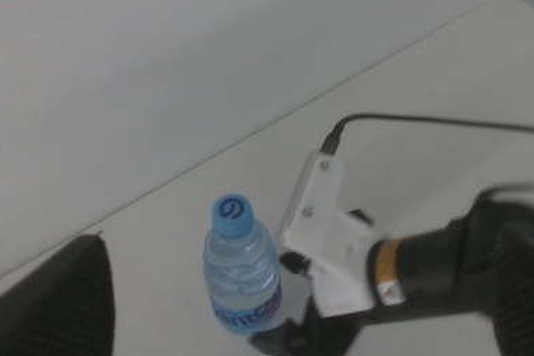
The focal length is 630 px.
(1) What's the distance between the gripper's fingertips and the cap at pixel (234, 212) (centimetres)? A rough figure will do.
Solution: My estimate: 38 cm.
